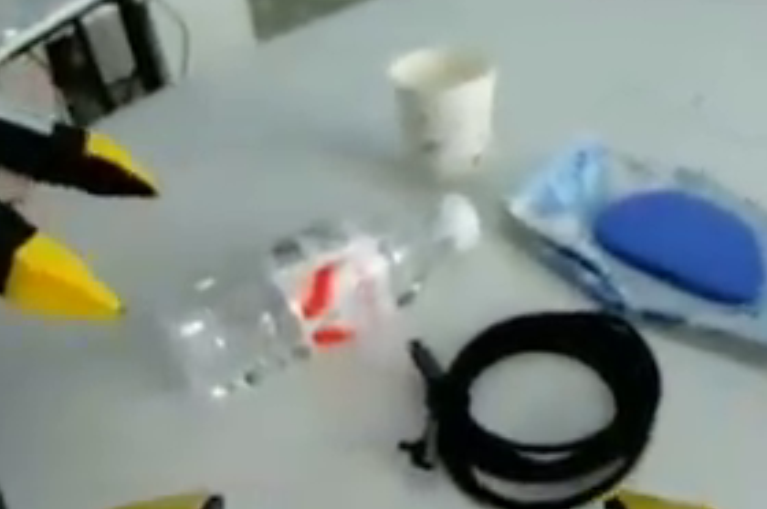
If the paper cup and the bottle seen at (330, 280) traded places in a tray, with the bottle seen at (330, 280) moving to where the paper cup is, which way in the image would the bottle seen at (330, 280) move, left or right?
right
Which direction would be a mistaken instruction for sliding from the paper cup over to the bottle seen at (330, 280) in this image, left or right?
right
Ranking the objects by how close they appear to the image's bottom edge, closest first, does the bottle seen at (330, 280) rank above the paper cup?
yes
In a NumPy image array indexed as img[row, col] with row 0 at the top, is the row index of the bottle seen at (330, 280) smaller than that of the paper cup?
no
